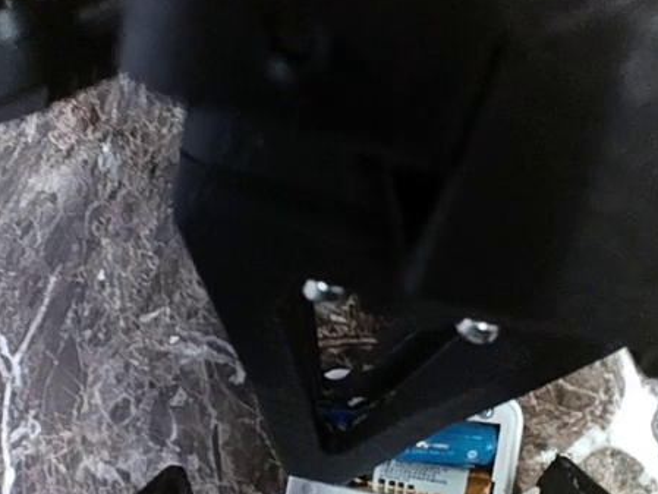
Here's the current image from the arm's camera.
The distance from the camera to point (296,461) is 10 centimetres.
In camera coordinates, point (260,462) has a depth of 13 centimetres.
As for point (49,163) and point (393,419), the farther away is point (49,163).
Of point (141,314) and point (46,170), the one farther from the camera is point (46,170).
